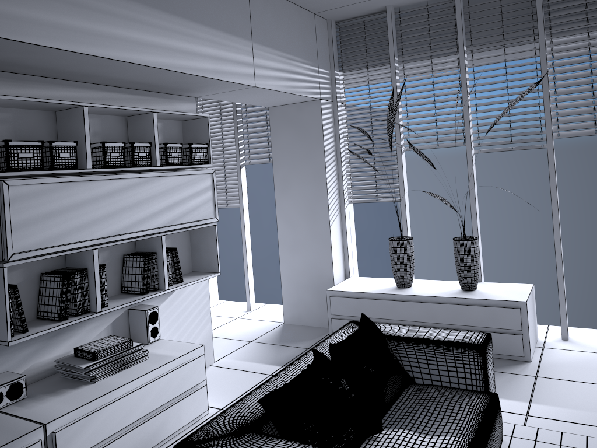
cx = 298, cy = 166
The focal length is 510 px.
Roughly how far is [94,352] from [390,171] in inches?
125

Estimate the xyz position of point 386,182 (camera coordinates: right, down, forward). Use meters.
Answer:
(0.87, 0.15, 5.07)

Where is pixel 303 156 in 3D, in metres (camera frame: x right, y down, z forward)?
(0.05, -0.11, 5.09)

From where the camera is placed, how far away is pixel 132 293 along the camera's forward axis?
3404mm

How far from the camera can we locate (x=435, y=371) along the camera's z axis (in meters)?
2.84

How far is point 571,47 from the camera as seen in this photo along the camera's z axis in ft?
14.0

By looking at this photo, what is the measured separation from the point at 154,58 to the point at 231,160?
302 centimetres

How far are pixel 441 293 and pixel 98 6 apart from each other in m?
3.31

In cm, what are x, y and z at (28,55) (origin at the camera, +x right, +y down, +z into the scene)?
(-137, -56, 260)

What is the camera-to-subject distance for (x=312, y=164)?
5.04m

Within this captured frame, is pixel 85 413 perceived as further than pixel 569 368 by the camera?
No

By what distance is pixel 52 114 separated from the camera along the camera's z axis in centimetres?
313

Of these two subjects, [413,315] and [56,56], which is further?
[413,315]

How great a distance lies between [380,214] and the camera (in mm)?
16672

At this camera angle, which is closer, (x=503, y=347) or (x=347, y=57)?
(x=503, y=347)

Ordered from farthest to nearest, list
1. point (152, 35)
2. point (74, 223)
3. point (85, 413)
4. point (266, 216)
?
1. point (266, 216)
2. point (152, 35)
3. point (74, 223)
4. point (85, 413)

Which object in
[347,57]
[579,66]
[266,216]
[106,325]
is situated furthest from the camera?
[266,216]

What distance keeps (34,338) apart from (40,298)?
9.1 inches

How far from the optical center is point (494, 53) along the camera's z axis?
505cm

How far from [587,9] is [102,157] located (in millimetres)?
3898

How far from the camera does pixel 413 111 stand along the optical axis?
4918 mm

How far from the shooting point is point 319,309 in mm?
5043

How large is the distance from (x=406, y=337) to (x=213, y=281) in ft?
12.5
